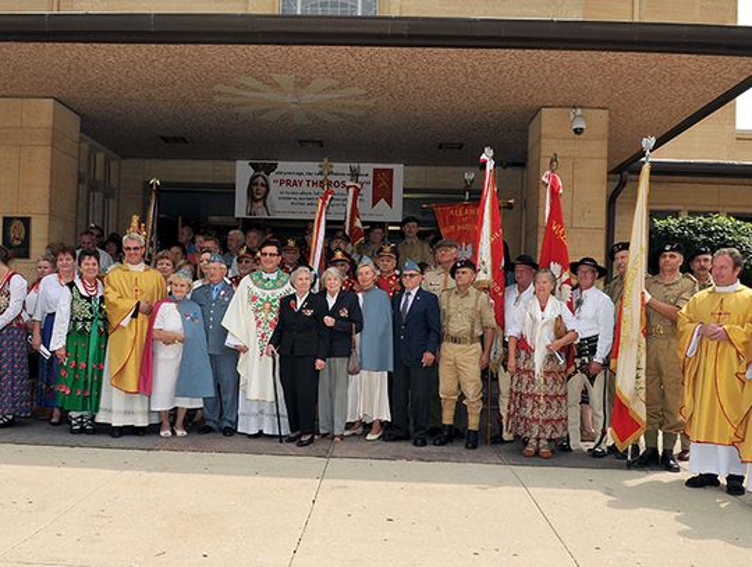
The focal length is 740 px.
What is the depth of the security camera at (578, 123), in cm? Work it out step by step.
Opposite edges: (578, 108), (578, 135)
Actual span ≈ 35.0 cm
Apparent span = 135 - 108 = 27 px
Depth = focal length × actual span / apparent span = 740 × 35.0 / 27 = 959.3 cm
